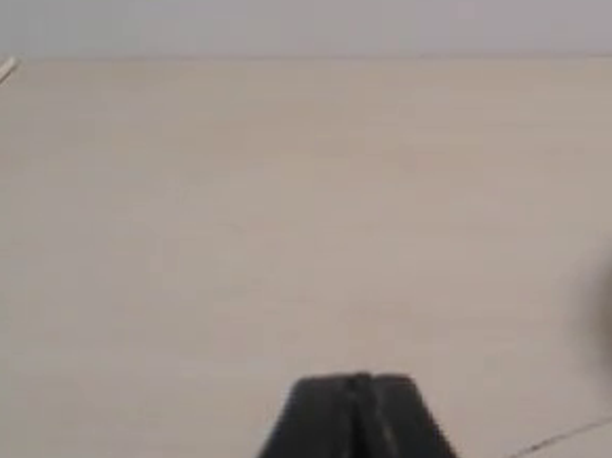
The spot at (378, 210) vs the spot at (188, 355), which is nearer the lens?
the spot at (188, 355)
From the camera, how far is the spot at (347, 408)? Roughly is fine. Say it as you would aloud.
one hundred six millimetres
How far back is the spot at (53, 290) relative to the spot at (553, 450), as seen by the camera? Roughly is fine. Say it as you would aloud.
one hundred twenty millimetres
Compared with the spot at (581, 41), is the spot at (501, 186) closer to the camera?
yes
Give me the direct distance from the spot at (553, 450) to the spot at (53, 290). Roughly is fine. Say it as you would aloud.
two hundred forty-five millimetres
Give an estimate of the distance between the spot at (501, 186) and the spot at (581, 41). Roughly is fine. Say it as you would aloud.
one hundred seventy-seven millimetres
